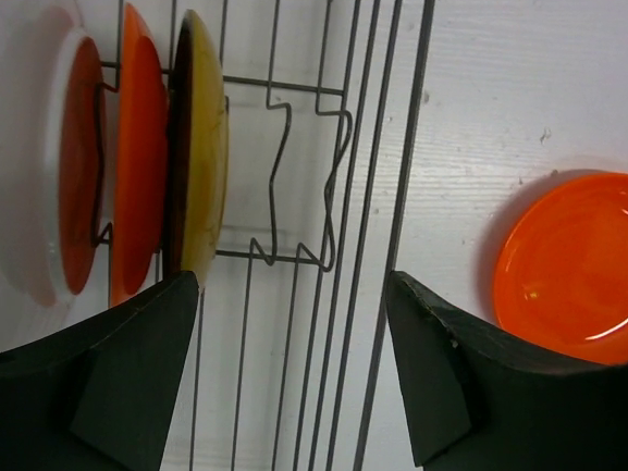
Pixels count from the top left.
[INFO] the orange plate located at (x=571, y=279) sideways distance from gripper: 19.6 cm to the right
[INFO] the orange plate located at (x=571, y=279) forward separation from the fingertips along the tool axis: 8.3 cm
